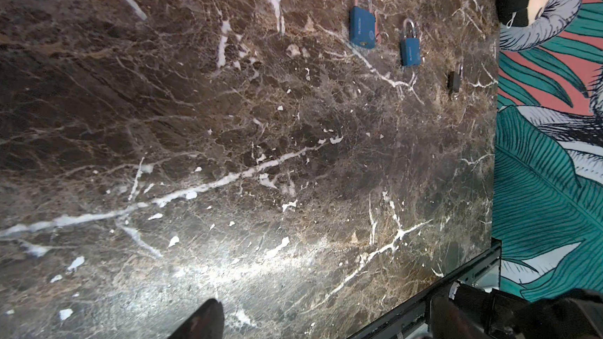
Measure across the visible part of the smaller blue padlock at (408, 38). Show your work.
Physical size ~ 7.0 cm
Opposite edges: (407, 18), (411, 65)
Size in the image = sqrt((411 - 407)**2 + (65 - 18)**2) = 47 px
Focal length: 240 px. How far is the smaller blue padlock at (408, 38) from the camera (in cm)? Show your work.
Depth = focal length * physical size / size in the image = 240 * 7.0 / 47 = 35.7 cm
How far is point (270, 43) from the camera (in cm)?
23.1
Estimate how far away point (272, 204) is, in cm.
24.1
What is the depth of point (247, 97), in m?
0.220
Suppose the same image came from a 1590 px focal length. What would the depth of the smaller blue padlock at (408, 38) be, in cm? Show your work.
Depth = focal length * physical size / size in the image = 1590 * 7.0 / 47 = 236.8 cm
